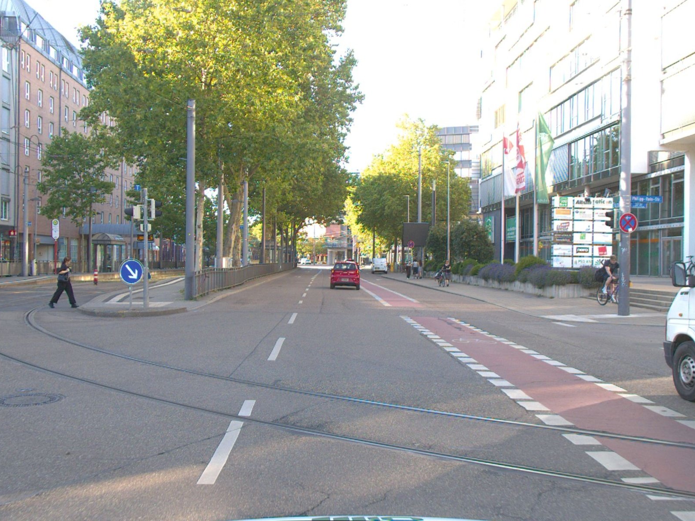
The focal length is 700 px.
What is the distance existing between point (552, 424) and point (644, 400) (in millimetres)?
2032

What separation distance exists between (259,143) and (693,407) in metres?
21.1

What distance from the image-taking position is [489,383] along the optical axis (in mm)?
8934

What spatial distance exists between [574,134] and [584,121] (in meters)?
1.28

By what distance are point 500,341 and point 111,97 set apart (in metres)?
17.5

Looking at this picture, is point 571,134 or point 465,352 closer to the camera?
point 465,352

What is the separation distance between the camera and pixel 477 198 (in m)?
79.3

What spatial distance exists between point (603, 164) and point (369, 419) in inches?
1655

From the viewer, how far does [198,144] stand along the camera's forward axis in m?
26.8

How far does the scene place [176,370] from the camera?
9.81 meters

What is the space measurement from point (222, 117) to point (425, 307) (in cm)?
988

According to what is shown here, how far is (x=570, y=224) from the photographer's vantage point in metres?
30.7

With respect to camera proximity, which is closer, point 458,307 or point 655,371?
point 655,371

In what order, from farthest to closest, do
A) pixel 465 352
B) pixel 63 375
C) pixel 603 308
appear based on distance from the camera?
pixel 603 308 → pixel 465 352 → pixel 63 375

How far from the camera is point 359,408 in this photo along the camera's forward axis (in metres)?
7.36

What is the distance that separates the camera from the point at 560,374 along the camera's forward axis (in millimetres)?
9839

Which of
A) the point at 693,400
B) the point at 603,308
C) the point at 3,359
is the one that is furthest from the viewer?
the point at 603,308

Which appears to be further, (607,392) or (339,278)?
(339,278)

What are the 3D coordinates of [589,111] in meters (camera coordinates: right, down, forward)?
(16.16, -9.49, 47.29)

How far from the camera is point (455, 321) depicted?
18.9 metres

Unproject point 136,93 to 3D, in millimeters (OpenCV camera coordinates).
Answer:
(-7658, -5754, 25235)

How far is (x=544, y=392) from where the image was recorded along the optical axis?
8.54m

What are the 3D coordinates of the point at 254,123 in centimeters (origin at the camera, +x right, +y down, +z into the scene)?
(-370, -517, 2777)
